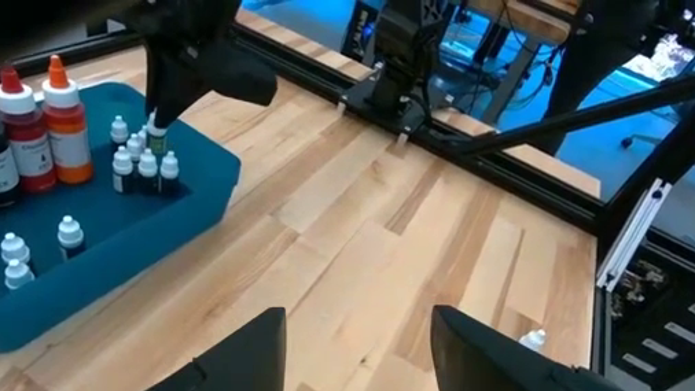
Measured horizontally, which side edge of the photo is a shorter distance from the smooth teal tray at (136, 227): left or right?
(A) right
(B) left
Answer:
(B) left
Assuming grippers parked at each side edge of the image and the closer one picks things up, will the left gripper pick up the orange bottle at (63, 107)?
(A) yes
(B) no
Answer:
(A) yes
